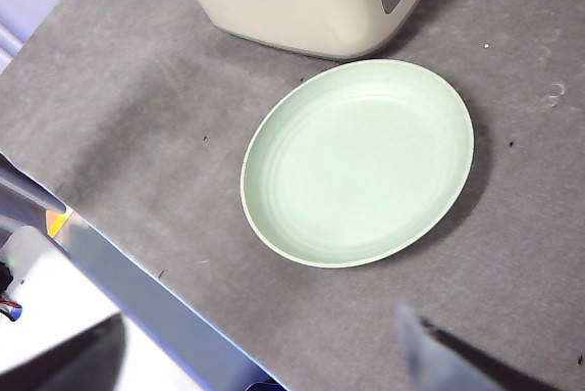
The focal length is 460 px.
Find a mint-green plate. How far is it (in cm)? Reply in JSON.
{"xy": [357, 161], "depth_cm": 41.0}
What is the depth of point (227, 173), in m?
0.475
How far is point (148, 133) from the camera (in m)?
0.551
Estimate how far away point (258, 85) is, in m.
0.503
